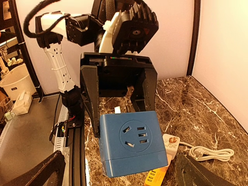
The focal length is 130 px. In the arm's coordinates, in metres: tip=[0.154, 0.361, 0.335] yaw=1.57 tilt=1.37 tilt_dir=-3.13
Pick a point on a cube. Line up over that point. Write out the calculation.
Cube: pixel (132, 141)
Where the gripper would land: (121, 166)
Gap right in the image: about 0.009 m
Gap up in the image: about 0.022 m
Image right, in the arm's axes = (cos(yaw), sin(yaw)) = (cos(1.57), sin(1.57)) = (0.001, 1.000)
Image up, in the arm's axes = (-sin(yaw), cos(yaw)) = (-1.000, 0.001)
Move = gap right * image right + gap up * image up = 0.009 * (0.001, 1.000) + 0.022 * (-1.000, 0.001) = (-0.022, 0.009) m
New position = tip + move = (0.154, 0.361) + (-0.022, 0.009) = (0.132, 0.370) m
Distance to move = sqrt((-0.022)^2 + 0.009^2) = 0.024 m
Lined up already (within 0.02 m)? 0.024 >= 0.02, so no
